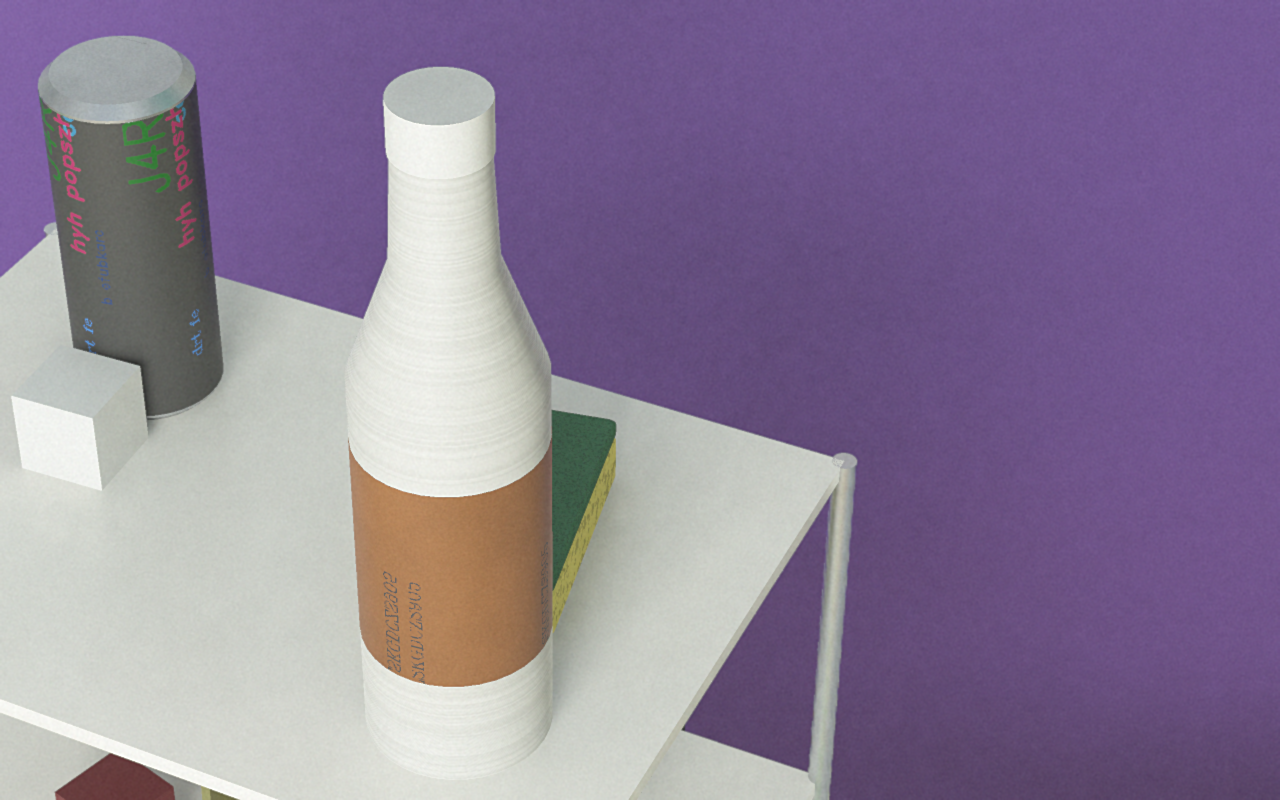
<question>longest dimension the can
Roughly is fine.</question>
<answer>139 millimetres</answer>
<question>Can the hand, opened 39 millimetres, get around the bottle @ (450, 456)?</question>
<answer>No</answer>
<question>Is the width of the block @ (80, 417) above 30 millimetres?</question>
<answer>Yes</answer>
